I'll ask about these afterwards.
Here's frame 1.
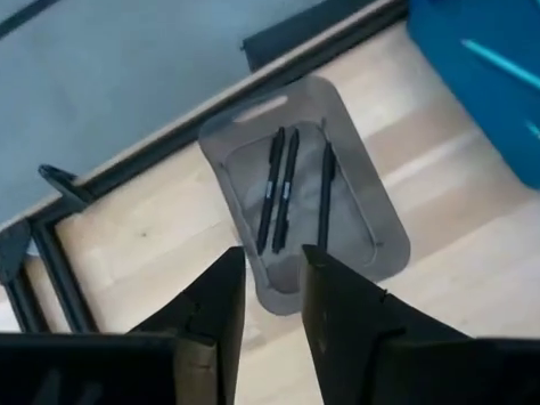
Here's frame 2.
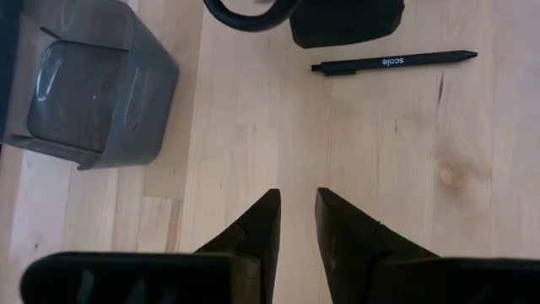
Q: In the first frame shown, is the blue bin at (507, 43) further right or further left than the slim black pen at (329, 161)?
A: right
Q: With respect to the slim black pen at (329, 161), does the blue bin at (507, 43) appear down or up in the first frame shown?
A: up
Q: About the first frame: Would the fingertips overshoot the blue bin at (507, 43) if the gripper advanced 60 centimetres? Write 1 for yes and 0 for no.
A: 1
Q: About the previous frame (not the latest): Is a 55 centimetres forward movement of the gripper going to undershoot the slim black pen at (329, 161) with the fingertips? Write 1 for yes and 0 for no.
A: 0
